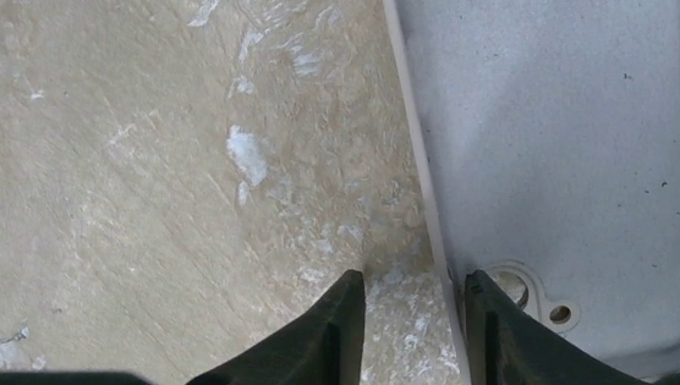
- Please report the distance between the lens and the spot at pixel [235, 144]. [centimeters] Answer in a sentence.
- The camera sees the spot at pixel [235, 144] at a depth of 15.2 centimeters.
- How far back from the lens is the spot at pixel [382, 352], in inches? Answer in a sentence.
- From the lens, the spot at pixel [382, 352] is about 6.4 inches away.
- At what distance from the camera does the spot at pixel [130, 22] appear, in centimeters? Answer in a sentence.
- The estimated depth of the spot at pixel [130, 22] from the camera is 14.7 centimeters.
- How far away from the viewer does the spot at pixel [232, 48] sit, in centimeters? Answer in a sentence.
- In camera coordinates, the spot at pixel [232, 48] has a depth of 14.5 centimeters.
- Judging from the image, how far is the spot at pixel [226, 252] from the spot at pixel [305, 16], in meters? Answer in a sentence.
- The 3D distance between the spot at pixel [226, 252] and the spot at pixel [305, 16] comes to 0.069 meters.
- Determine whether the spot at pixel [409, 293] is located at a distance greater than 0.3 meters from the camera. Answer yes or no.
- no
